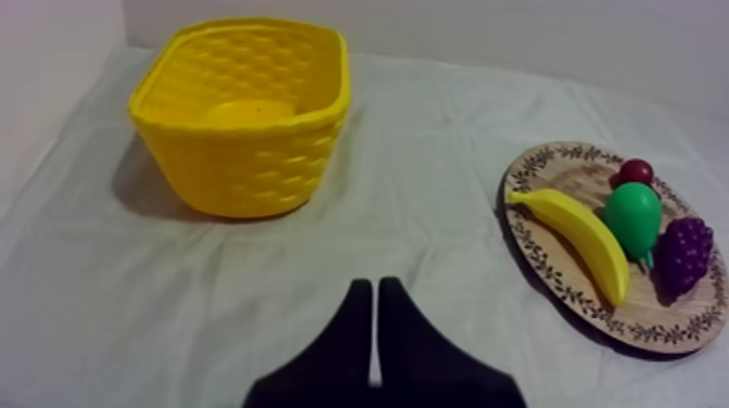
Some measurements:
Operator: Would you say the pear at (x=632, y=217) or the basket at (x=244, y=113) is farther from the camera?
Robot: the basket
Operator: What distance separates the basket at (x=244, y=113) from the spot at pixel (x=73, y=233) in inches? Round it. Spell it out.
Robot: ten inches
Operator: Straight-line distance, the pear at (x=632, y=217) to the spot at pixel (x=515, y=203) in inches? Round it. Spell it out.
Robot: five inches
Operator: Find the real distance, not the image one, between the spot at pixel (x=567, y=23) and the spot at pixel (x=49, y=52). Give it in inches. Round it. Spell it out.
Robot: thirty-two inches
